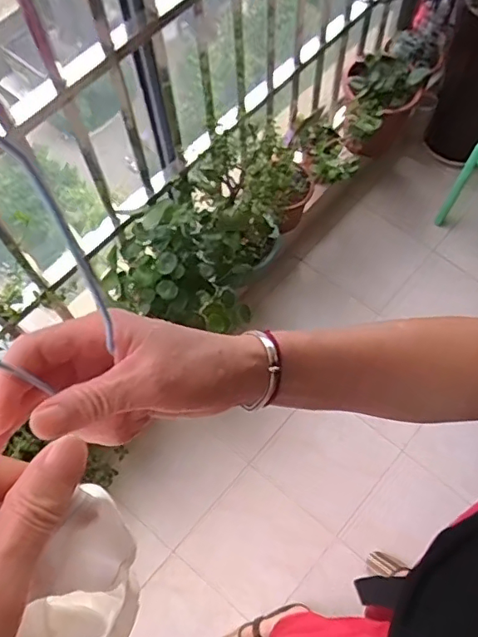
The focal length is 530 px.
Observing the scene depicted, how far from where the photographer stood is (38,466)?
0.195 metres

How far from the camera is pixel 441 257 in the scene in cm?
166.4

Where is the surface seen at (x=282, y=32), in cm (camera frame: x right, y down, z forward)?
(10.2, -63.0, 128.9)

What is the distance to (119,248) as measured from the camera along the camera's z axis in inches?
47.37

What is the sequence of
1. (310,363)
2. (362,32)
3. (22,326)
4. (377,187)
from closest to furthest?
(310,363), (22,326), (362,32), (377,187)

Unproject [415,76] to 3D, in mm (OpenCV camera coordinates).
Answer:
(510, -676, 1596)

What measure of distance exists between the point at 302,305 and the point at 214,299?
22.54 inches

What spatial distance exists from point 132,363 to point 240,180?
1.041 metres

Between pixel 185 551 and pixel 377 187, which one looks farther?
pixel 377 187

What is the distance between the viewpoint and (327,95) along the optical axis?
1.678m

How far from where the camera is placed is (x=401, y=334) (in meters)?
0.353

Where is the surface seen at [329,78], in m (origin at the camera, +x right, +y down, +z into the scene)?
(0.265, -0.669, 1.610)

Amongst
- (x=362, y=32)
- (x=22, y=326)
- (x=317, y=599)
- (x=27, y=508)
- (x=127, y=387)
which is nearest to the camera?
(x=27, y=508)

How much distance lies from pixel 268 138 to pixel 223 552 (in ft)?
3.292

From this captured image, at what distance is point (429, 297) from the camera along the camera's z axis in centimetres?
163.0

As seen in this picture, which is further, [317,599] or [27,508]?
[317,599]

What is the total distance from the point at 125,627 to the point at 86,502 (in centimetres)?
23.2

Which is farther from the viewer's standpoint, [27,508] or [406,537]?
[406,537]

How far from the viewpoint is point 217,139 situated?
1.226 metres

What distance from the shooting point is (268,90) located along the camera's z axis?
4.465 feet

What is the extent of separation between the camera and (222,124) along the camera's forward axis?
4.037 feet

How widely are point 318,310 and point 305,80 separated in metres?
0.637

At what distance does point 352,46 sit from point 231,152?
23.10 inches
